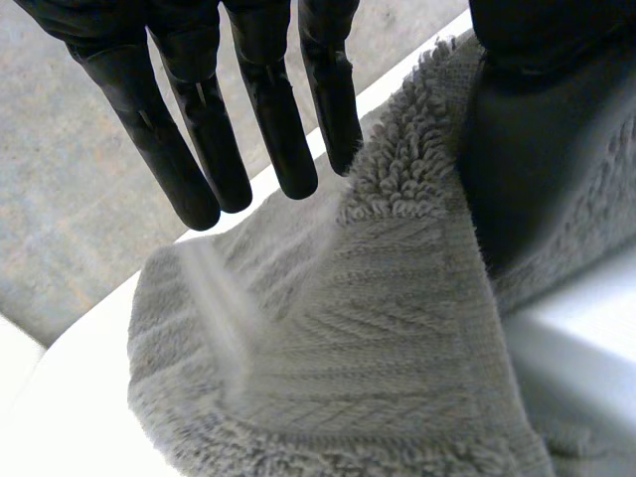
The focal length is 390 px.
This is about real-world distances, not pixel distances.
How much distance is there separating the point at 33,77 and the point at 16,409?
431 millimetres

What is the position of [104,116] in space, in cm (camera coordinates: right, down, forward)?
(-31.3, -18.3, 56.6)

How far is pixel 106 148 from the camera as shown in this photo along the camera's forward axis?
57.5cm

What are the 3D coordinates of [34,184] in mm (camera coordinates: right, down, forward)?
(-408, -82, 554)

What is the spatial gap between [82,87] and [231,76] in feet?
0.69

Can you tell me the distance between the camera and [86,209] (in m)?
0.58

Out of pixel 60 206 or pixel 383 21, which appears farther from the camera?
pixel 383 21

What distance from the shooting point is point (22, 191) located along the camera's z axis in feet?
1.81

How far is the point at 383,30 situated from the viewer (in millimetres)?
678

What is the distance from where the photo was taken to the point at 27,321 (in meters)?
0.58

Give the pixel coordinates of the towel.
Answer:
[378,359]

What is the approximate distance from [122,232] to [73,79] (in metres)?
0.23

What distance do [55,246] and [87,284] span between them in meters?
0.07

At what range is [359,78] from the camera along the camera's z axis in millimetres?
678

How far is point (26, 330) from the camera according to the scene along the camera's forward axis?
58.0 centimetres

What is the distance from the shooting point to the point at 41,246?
572mm

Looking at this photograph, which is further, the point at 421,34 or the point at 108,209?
the point at 421,34
